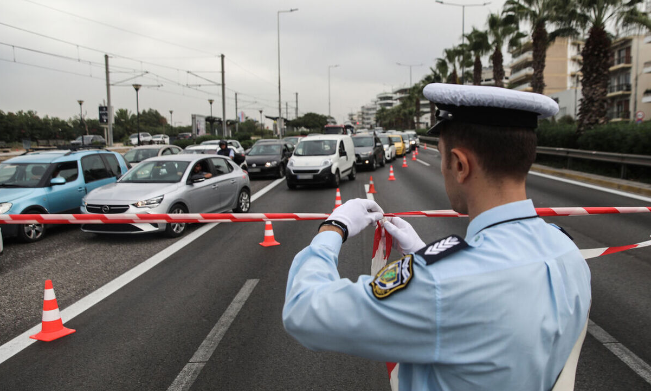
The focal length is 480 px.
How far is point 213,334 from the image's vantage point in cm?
455

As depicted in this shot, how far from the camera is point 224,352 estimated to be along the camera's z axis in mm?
4154

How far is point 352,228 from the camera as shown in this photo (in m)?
1.61

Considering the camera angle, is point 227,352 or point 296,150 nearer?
point 227,352

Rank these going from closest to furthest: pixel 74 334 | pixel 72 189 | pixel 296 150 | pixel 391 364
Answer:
pixel 391 364 < pixel 74 334 < pixel 72 189 < pixel 296 150

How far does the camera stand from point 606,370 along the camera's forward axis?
143 inches

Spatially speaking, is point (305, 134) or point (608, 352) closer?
point (608, 352)

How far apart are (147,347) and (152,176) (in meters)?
6.49

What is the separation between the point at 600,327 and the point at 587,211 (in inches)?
46.0

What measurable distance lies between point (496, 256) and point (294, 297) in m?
0.51

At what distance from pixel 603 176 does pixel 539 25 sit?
12.9 meters

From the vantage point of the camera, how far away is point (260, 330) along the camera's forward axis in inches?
182

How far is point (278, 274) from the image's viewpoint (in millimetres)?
6532

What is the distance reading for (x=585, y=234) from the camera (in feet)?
27.5

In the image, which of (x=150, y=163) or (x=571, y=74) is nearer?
(x=150, y=163)

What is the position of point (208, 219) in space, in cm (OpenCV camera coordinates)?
(-99, 20, 410)

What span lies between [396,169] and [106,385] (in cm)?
2184

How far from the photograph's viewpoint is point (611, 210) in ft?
13.8

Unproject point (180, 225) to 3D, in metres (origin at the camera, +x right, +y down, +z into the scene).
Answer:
(-2.84, 0.58, 9.50)

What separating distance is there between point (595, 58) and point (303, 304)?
71.7 feet

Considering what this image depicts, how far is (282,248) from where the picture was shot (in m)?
8.10

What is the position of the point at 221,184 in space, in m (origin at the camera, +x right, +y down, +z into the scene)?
(-2.36, -0.24, 11.08)

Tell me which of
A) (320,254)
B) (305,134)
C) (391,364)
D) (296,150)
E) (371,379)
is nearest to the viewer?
(320,254)
